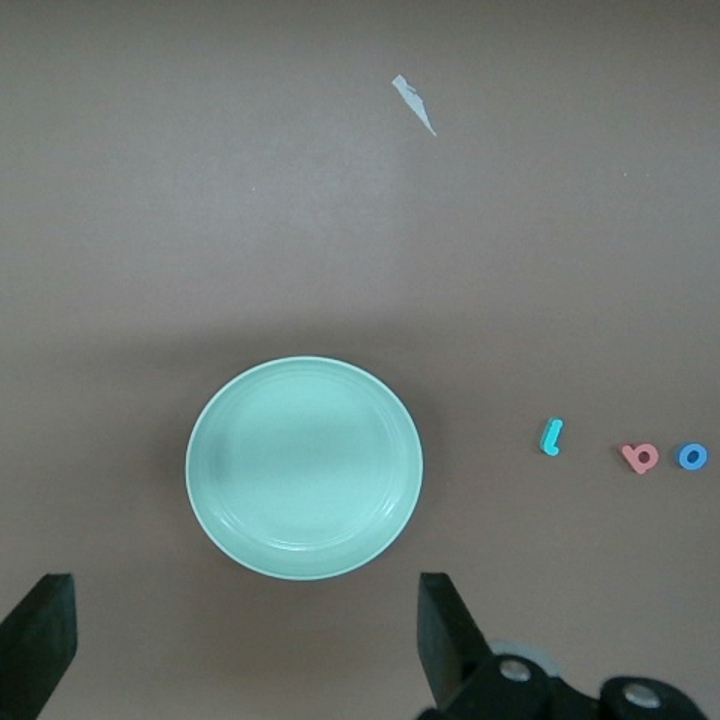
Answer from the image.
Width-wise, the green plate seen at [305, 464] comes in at 19.6cm.
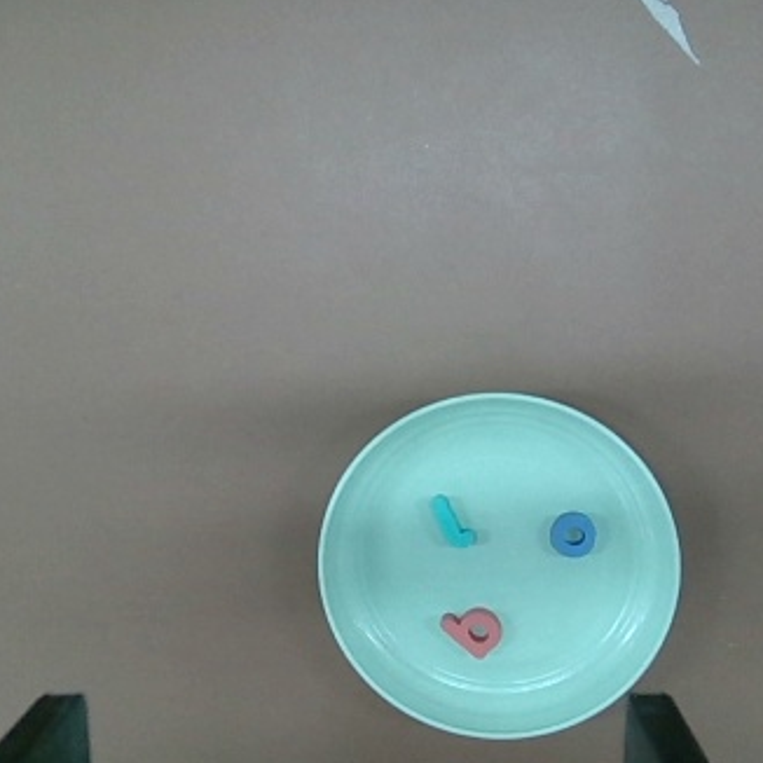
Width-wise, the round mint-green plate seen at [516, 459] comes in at 19.7cm.
